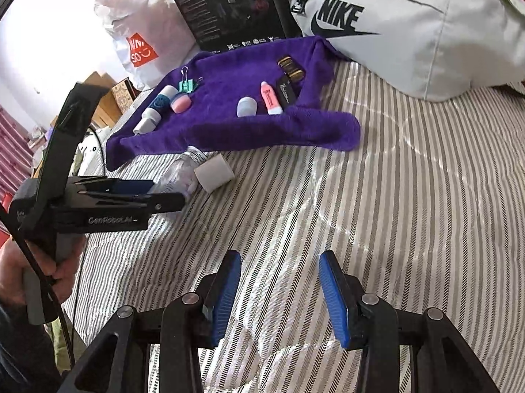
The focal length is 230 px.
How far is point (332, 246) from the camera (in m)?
0.162
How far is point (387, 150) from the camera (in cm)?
19.0
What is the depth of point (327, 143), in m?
0.203
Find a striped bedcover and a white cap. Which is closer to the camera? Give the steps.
Striped bedcover: at (446, 211), depth ~ 14.6 cm
White cap: at (215, 172), depth ~ 20.4 cm
Compare the depths: 14.6 < 20.4
Closer to the camera: striped bedcover
